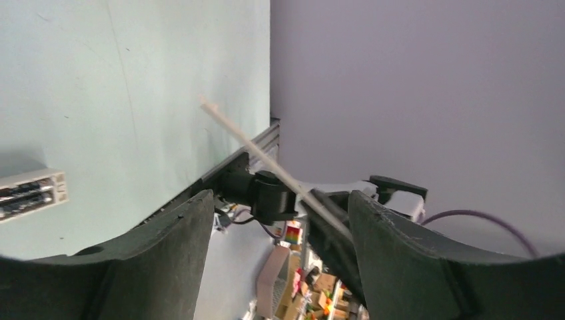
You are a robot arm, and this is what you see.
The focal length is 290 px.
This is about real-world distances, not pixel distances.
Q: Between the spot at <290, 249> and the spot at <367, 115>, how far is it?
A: 550 millimetres
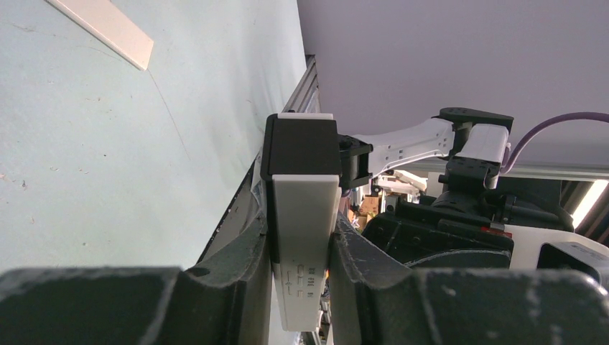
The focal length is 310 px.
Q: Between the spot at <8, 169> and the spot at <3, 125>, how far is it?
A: 24 millimetres
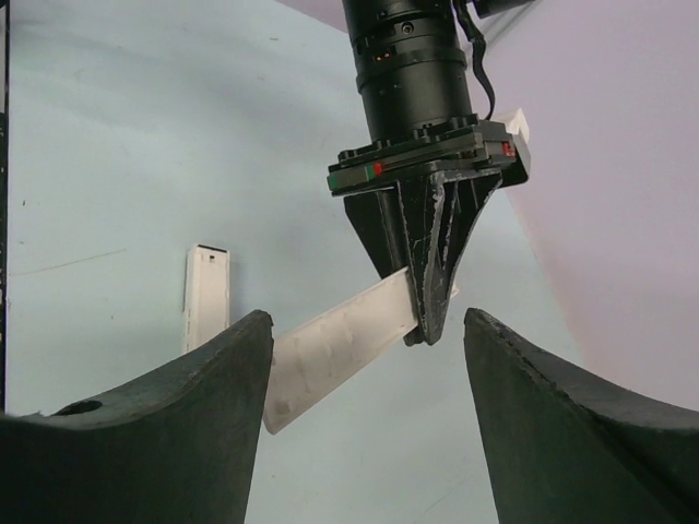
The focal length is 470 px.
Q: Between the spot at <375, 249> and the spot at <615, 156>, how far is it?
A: 647 millimetres
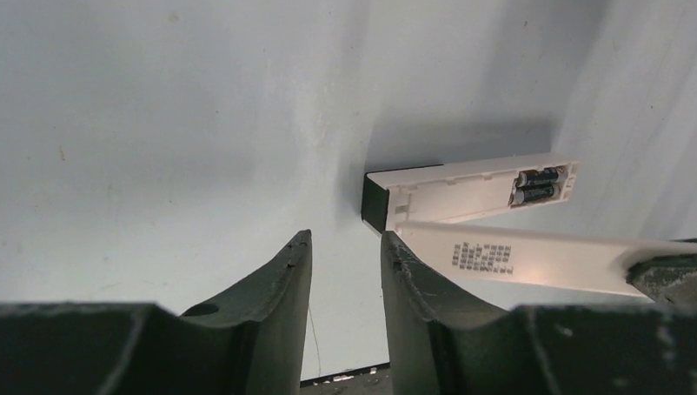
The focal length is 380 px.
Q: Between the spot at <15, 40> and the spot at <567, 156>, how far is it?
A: 313 millimetres
